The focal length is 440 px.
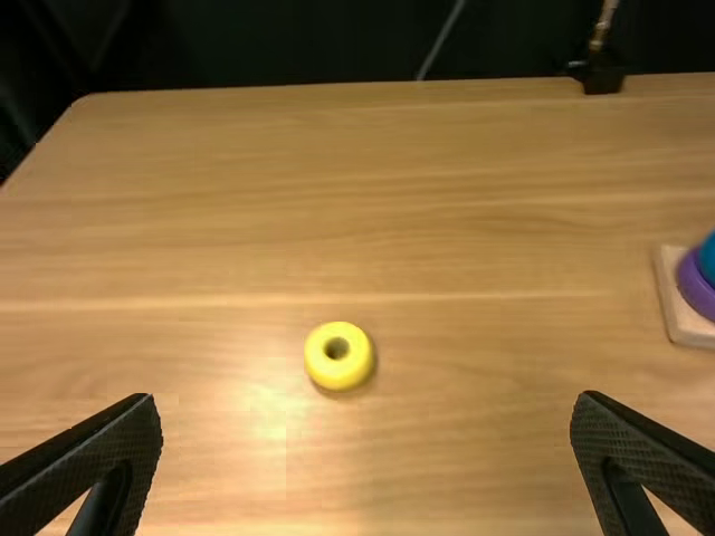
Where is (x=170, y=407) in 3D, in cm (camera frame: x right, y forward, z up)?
(-13.1, 29.8, -9.7)

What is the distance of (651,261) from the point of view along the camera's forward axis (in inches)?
14.33

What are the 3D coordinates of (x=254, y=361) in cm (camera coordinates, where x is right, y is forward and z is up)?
(-7.8, 31.9, -7.0)

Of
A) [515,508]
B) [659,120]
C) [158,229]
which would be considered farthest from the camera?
[659,120]

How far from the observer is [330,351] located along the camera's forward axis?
30.8cm

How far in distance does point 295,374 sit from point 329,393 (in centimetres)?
2.9

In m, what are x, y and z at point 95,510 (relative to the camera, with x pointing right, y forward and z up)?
(-0.040, 0.065, -0.037)

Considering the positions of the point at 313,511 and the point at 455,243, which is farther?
the point at 455,243

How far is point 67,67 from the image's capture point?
1.916ft

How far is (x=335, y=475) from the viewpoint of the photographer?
26.6cm

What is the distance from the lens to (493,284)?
1.166 ft

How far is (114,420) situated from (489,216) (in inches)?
14.92

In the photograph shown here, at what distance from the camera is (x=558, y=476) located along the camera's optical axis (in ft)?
0.854

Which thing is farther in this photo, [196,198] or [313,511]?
[196,198]

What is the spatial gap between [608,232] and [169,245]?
396 mm

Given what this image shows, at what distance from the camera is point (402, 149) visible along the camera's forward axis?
18.83 inches

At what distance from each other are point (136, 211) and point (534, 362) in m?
0.385

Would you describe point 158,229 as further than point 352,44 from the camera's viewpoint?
No

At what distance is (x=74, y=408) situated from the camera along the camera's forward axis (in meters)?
0.300

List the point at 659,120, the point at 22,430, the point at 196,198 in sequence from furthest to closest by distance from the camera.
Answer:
the point at 659,120 > the point at 196,198 > the point at 22,430

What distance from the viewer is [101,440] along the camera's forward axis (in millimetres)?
67

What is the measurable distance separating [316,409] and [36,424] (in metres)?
0.191

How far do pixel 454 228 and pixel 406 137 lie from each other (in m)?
0.149
